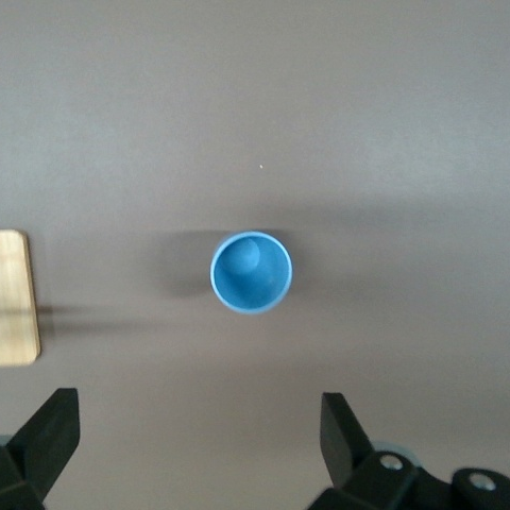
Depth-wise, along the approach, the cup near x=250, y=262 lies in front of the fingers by 33.7 centimeters.
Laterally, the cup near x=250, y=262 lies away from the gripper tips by 3.8 centimeters to the right.
